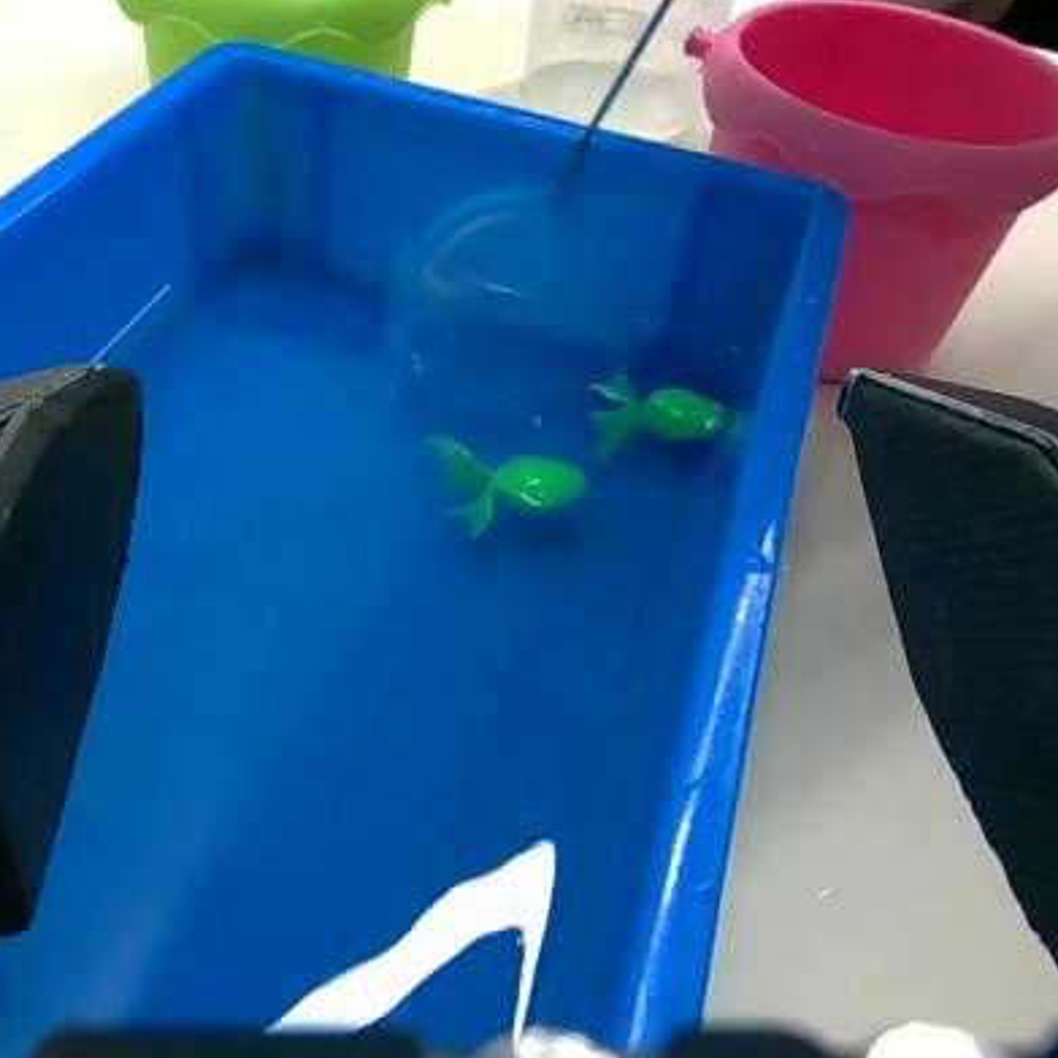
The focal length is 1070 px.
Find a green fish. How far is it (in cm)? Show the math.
Position in the image: (672, 412)
Edges: (594, 419), (702, 397)
Size in pixels = sqrt((702 - 594)^2 + (419 - 397)^2) = 110 px
Real size ≈ 3.1 cm
Depth = focal length * real size / size in pixels = 1070 * 3.1 / 110 = 30.2 cm
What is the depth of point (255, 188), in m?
0.321
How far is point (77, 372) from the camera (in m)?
0.084
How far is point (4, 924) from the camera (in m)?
0.068
